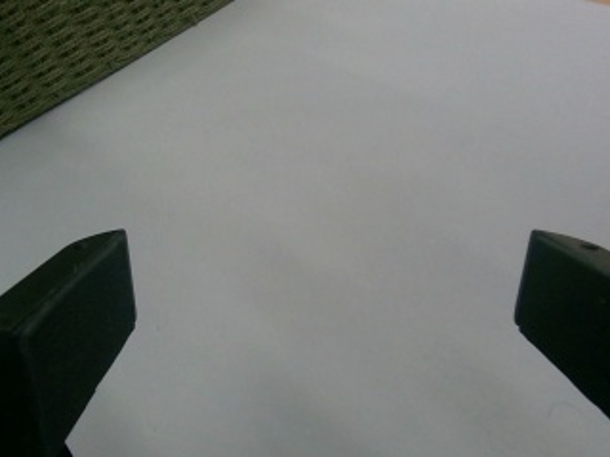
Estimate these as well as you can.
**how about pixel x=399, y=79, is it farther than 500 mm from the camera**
no

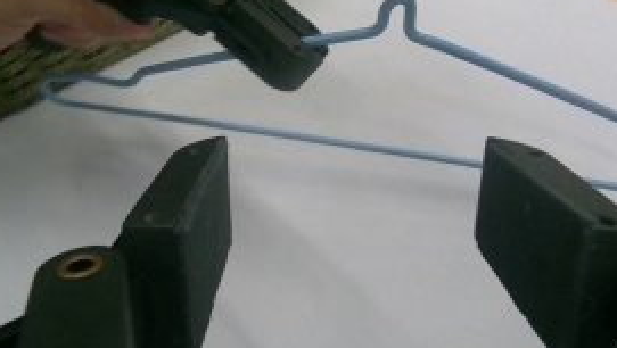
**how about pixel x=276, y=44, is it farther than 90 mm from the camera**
yes

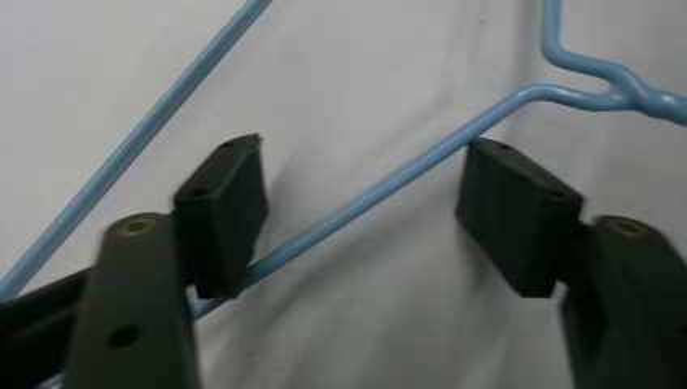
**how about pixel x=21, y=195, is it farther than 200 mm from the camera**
no

